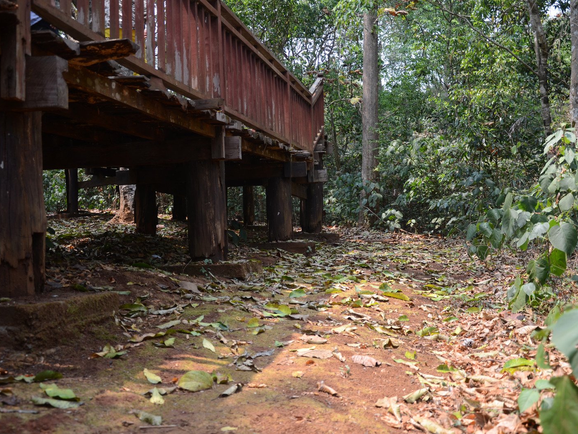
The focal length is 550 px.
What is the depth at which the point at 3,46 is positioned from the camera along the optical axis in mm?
2815

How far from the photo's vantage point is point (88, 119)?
4.57 m

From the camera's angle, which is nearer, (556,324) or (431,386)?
(556,324)

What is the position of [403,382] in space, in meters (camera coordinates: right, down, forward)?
(0.66, 0.96, 3.16)

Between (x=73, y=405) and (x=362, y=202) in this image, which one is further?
(x=362, y=202)

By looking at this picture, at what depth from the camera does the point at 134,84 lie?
3.88 meters

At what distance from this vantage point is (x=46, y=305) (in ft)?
9.54

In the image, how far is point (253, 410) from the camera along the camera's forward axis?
255 centimetres

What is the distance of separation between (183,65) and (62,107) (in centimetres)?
202

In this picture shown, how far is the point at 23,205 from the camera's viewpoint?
3.05 metres

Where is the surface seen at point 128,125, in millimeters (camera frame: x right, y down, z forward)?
(-1521, -870, 5162)

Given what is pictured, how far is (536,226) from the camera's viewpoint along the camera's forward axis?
142 inches

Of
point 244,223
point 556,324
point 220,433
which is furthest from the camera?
point 244,223

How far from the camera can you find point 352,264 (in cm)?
750

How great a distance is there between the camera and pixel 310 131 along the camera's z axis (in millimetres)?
10185

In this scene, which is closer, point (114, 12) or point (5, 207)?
point (5, 207)

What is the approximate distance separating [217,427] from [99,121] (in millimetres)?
3190

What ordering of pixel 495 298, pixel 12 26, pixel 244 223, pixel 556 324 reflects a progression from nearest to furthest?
pixel 556 324 < pixel 12 26 < pixel 495 298 < pixel 244 223

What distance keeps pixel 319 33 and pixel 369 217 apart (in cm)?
612

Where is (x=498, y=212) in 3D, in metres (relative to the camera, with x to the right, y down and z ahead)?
(1.85, -0.04, 4.84)

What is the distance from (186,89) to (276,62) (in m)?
3.00

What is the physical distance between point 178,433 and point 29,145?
1.87 metres

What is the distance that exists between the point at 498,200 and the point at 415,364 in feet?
6.36
